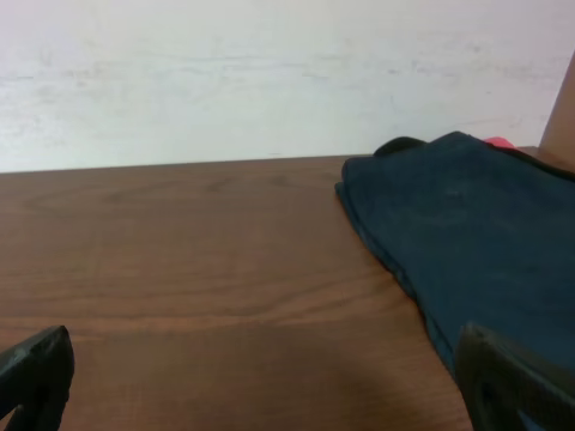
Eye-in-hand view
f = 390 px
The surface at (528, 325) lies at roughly 312 mm from the camera.
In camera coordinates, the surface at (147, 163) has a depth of 572 mm.
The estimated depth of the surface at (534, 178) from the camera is 481 mm.
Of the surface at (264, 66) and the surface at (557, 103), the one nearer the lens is the surface at (264, 66).
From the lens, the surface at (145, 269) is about 371 mm away.
